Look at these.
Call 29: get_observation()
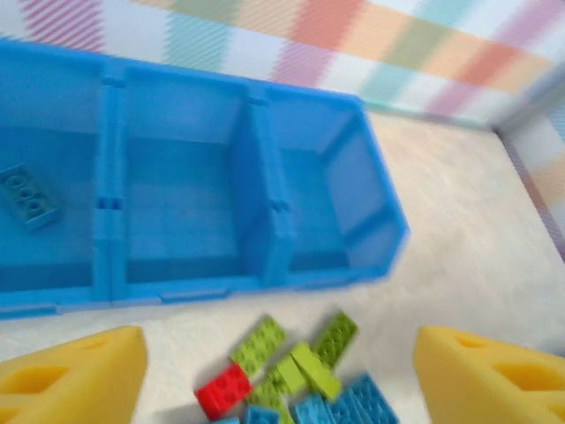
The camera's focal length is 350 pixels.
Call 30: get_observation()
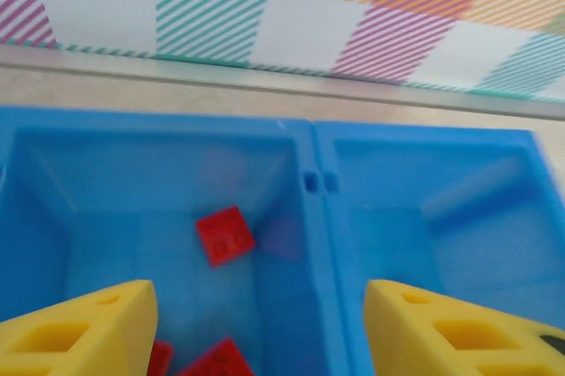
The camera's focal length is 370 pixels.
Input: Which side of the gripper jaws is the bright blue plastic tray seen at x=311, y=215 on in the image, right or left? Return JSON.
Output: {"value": "right"}
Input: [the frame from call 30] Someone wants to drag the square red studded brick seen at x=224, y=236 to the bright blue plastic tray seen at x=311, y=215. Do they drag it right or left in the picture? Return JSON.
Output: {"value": "right"}
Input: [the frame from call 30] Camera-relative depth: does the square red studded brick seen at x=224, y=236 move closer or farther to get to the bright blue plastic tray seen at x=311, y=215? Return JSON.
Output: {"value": "closer"}
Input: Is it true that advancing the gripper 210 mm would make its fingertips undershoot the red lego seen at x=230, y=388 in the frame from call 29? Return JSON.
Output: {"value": false}
